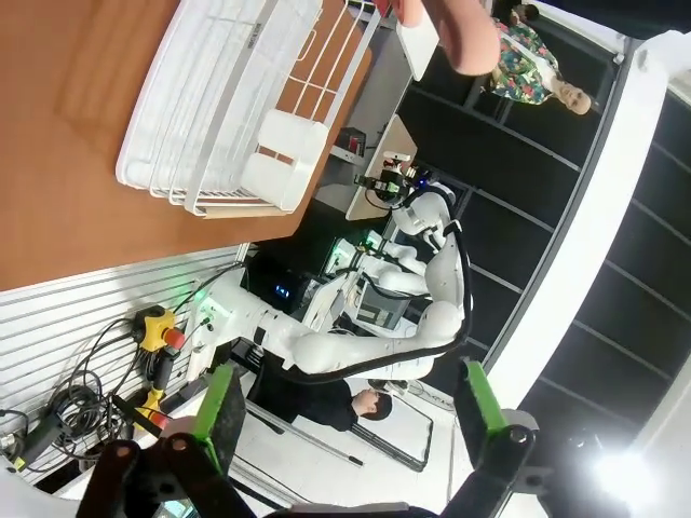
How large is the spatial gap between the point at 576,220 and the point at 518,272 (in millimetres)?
959

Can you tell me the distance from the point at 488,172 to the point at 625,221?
6.058ft

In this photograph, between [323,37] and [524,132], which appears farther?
[524,132]

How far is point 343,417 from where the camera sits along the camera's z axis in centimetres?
260.6

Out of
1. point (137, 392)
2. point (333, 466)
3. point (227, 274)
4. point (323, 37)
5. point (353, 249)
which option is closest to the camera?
point (323, 37)

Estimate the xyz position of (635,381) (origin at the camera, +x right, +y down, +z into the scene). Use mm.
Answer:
(3761, 1501, 3910)

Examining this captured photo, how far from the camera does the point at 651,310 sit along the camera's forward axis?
378.4cm

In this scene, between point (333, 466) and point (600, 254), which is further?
point (600, 254)

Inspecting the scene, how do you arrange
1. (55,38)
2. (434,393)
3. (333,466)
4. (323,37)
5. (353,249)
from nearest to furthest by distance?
(55,38), (323,37), (353,249), (333,466), (434,393)

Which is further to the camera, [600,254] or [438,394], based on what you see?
[438,394]

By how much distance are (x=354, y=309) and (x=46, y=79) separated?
300.0 centimetres

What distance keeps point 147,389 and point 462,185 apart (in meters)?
4.468

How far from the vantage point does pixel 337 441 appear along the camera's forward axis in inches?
135.06

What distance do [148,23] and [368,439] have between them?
3866 mm

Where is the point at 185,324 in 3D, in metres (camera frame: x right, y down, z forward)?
(-0.413, 0.153, 0.952)

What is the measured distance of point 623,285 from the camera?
388.3cm

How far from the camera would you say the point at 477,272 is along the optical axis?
463.6 cm

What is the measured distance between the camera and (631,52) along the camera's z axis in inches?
136.73

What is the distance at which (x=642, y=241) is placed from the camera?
3.751 m

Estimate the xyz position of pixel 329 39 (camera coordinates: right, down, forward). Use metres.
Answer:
(-0.032, -0.496, 0.760)

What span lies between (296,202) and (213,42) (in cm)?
30.7

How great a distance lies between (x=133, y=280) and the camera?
2.298ft

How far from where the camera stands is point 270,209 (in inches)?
24.35
